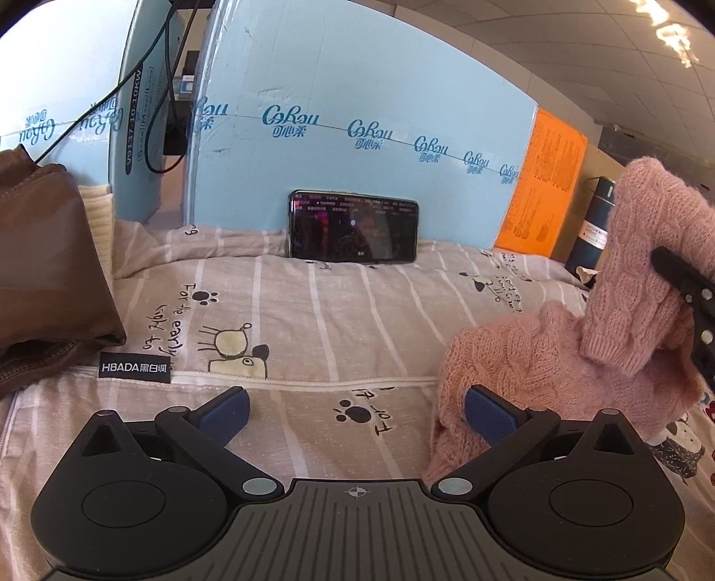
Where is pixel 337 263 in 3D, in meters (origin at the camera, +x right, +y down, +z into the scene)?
(-0.019, -0.041, 0.306)

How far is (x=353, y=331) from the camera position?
23.8 centimetres

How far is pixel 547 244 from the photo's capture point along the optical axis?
1.986 feet

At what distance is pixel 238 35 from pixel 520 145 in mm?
420

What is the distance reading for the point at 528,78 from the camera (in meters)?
3.605

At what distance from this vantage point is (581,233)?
566 mm

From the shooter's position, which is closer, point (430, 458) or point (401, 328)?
point (430, 458)

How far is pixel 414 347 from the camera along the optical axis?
238 millimetres

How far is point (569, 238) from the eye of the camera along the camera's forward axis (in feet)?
1.994

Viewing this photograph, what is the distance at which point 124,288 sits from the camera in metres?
0.205

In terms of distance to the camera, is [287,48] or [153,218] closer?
[287,48]

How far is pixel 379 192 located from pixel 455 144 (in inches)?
4.86

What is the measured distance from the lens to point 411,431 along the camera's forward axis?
0.563ft

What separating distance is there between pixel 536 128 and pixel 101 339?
2.163 ft

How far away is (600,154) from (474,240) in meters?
0.408

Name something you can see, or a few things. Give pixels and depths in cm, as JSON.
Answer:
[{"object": "blue foam board", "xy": [358, 90], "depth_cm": 27.6}, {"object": "black label", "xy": [135, 368], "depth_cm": 15.1}, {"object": "striped bedsheet", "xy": [313, 313], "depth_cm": 24.4}]

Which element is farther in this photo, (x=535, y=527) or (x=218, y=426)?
(x=218, y=426)

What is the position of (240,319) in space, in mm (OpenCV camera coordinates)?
(-80, 8, 218)
